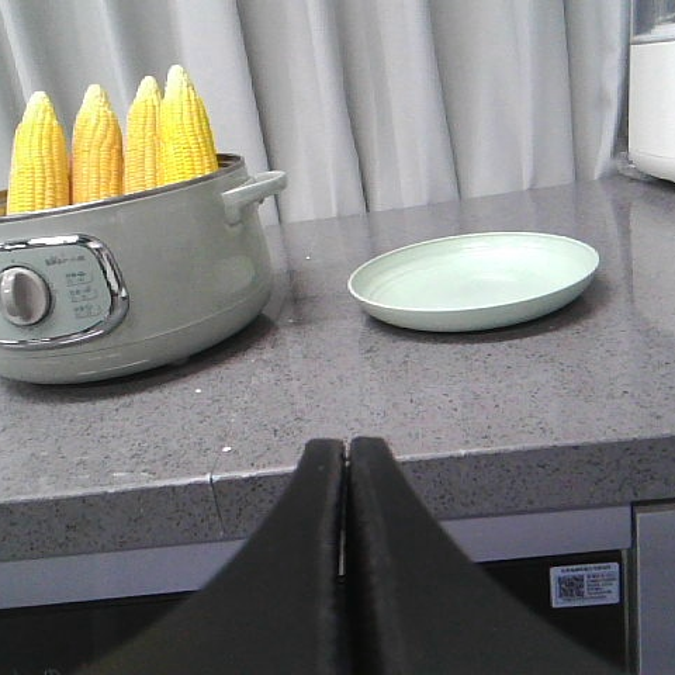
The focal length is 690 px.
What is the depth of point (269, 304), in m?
0.642
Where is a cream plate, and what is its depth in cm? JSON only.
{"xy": [490, 280], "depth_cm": 59.1}
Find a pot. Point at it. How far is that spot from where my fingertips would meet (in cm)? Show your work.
Where the fingertips would meet: pixel (348, 488), depth ≈ 12.0 cm
Pot: pixel (114, 287), depth ≈ 46.8 cm
Forward = object depth − fingertip depth = 46.8 − 12.0 = 34.8 cm
Right of the fingertips ≈ -15.7 cm
Down from the fingertips ≈ -4.9 cm
Distance = √(forward² + right² + down²) = √(34.8² + (-15.7)² + (-4.9)²) = 38.5 cm
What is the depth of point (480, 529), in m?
0.391
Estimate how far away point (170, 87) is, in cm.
60.1
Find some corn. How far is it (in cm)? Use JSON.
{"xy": [40, 165], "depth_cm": 59.0}
